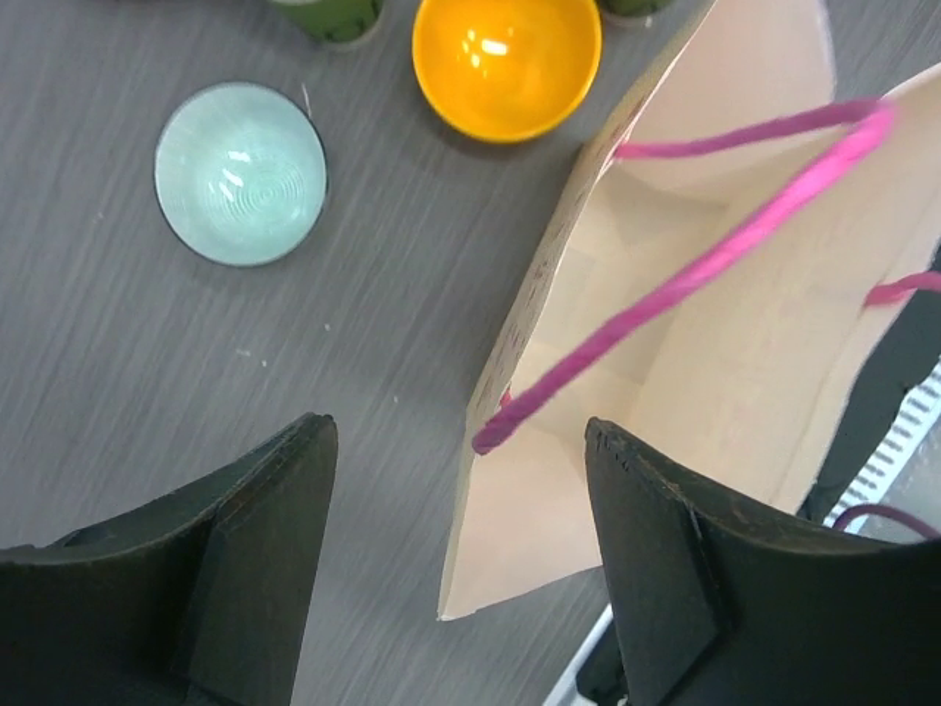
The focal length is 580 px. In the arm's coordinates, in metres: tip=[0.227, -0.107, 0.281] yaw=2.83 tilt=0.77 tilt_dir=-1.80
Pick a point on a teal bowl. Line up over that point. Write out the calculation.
Teal bowl: at (240, 165)
Spot straight below the gripper: (492, 339)
Offset right in the image ≈ -0.174 m
Offset up in the image ≈ 0.122 m
Image right, in the arm's axes = (cos(yaw), sin(yaw)) = (cos(2.83), sin(2.83)) = (-0.952, 0.307)
Image up, in the arm's axes = (-sin(yaw), cos(yaw)) = (-0.307, -0.952)
Move = offset right · image right + offset up · image up = -0.174 · (-0.952, 0.307) + 0.122 · (-0.307, -0.952) = (0.128, -0.170) m
Target = tip + move = (0.227, -0.107) + (0.128, -0.170) = (0.355, -0.277) m
Length of the move = √(0.128² + (-0.170)²) = 0.213 m
Lined up before moving (within 0.02 m)? 0.213 ≥ 0.02, so no
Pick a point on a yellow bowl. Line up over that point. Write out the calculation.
Yellow bowl: at (505, 66)
Spot straight below the gripper: (492, 339)
Offset right in the image ≈ 0.008 m
Offset up in the image ≈ 0.181 m
Image right, in the arm's axes = (cos(yaw), sin(yaw)) = (cos(2.83), sin(2.83)) = (-0.952, 0.307)
Image up, in the arm's axes = (-sin(yaw), cos(yaw)) = (-0.307, -0.952)
Move = offset right · image right + offset up · image up = 0.008 · (-0.952, 0.307) + 0.181 · (-0.307, -0.952) = (-0.063, -0.170) m
Target = tip + move = (0.227, -0.107) + (-0.063, -0.170) = (0.164, -0.277) m
Length of the move = √((-0.063)² + (-0.170)²) = 0.181 m
Lined up before moving (within 0.02 m)? 0.181 ≥ 0.02, so no
